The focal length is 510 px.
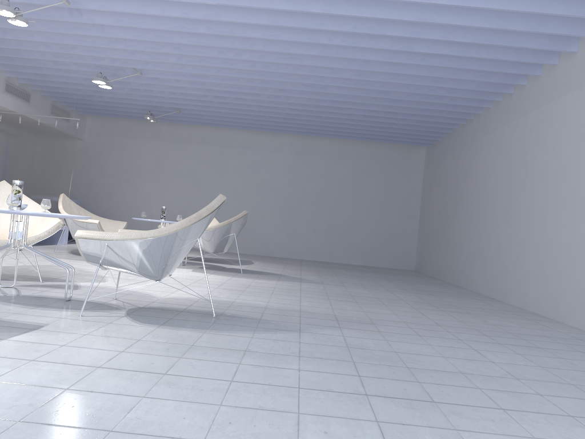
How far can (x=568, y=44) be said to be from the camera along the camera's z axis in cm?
464

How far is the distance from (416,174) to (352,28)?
19.8 feet

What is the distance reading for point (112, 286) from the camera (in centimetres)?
397

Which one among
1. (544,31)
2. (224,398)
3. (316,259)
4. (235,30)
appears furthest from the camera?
(316,259)

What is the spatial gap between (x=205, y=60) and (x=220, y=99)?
1756mm

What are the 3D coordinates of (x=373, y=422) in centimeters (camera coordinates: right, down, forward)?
(26, 64, 160)

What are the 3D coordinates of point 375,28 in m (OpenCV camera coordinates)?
(0.77, -1.76, 4.68)

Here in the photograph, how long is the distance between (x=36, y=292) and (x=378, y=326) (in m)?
2.27

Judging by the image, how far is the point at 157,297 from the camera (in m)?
3.65

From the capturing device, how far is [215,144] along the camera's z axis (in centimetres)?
1042

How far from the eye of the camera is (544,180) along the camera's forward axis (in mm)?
5038

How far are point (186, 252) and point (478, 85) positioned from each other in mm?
4513

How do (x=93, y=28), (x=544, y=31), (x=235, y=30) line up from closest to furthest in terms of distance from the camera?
(x=544, y=31) < (x=235, y=30) < (x=93, y=28)

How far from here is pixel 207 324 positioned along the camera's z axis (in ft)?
9.36

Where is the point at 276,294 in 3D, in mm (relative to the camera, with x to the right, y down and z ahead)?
(-138, 660, 4449)

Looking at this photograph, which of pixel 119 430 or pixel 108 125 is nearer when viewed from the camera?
pixel 119 430

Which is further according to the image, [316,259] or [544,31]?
[316,259]

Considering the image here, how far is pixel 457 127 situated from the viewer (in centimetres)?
814

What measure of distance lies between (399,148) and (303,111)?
297 cm

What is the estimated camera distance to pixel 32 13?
5.10 metres

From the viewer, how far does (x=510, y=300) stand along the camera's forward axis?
557 centimetres

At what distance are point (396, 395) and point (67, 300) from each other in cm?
220

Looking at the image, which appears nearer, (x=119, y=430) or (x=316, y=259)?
(x=119, y=430)
